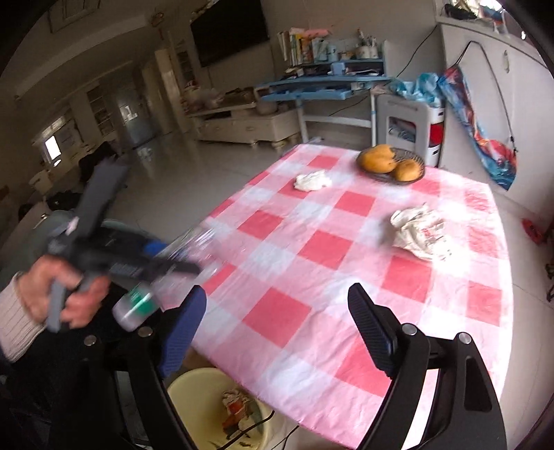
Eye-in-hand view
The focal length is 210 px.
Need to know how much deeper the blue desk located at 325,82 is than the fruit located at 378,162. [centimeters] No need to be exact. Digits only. 56
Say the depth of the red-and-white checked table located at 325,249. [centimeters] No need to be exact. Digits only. 27
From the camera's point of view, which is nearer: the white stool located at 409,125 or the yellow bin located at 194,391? yellow bin
